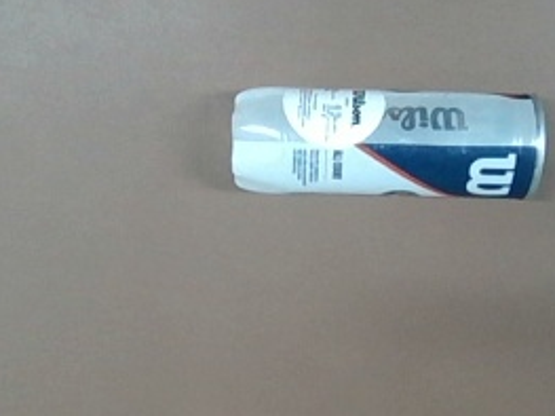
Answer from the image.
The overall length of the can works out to 0.21 m.
